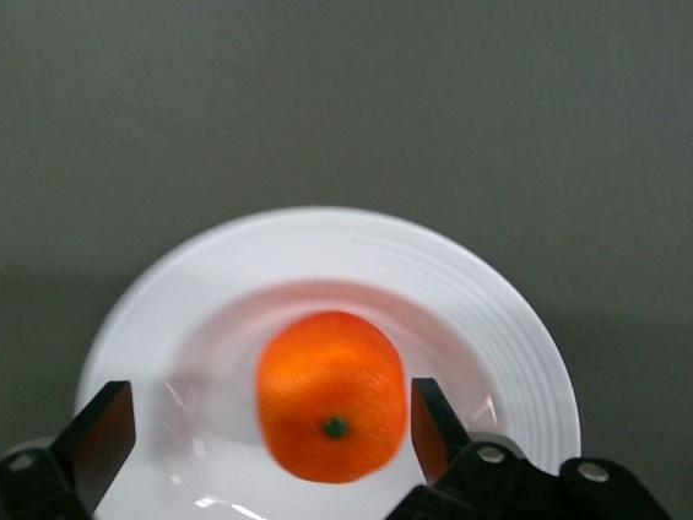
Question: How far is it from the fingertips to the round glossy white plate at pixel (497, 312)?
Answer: 10.2 cm.

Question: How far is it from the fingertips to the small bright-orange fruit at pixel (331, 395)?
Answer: 2.4 cm.

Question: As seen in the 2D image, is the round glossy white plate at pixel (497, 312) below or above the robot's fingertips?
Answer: Above.

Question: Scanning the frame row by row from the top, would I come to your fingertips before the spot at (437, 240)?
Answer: No.

